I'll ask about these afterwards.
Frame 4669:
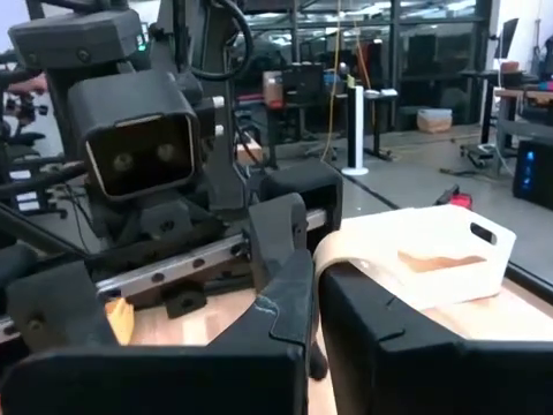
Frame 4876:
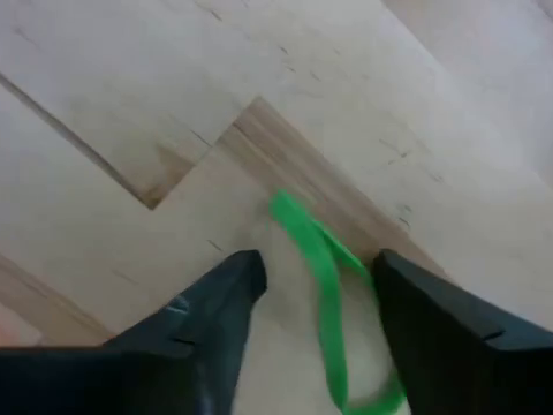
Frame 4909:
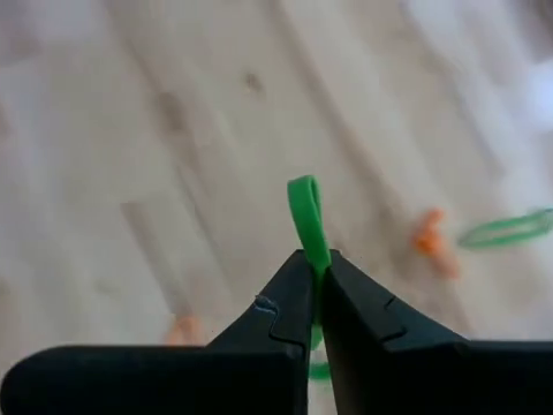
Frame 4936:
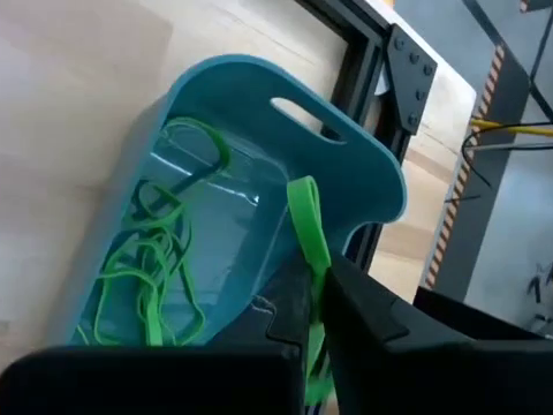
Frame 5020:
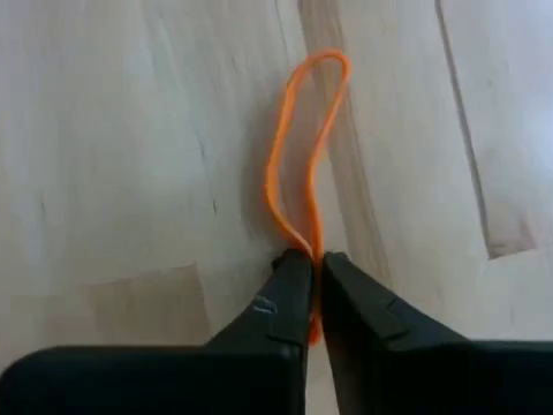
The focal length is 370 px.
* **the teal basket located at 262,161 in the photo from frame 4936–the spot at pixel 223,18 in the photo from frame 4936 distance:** 8.5 centimetres
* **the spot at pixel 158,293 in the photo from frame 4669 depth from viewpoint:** 19.3 centimetres
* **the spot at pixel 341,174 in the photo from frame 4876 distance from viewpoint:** 10.6 centimetres
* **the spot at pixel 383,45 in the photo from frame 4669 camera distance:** 424.6 centimetres
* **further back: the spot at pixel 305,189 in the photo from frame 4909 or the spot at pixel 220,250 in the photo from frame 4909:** the spot at pixel 220,250 in the photo from frame 4909
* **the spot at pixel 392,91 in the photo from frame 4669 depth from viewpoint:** 403.4 centimetres
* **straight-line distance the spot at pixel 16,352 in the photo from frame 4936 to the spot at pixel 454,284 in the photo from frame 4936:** 236.1 centimetres
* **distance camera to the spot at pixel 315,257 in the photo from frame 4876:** 10.6 centimetres
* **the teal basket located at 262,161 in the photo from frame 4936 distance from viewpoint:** 23.8 centimetres
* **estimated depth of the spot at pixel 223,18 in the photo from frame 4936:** 20.8 centimetres
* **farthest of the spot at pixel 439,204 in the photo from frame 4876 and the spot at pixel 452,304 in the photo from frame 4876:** the spot at pixel 439,204 in the photo from frame 4876
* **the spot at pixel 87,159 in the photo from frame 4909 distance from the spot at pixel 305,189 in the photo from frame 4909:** 22.2 centimetres
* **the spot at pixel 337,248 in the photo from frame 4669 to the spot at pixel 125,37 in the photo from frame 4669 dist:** 16.5 centimetres
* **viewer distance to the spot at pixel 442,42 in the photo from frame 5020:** 10.9 centimetres
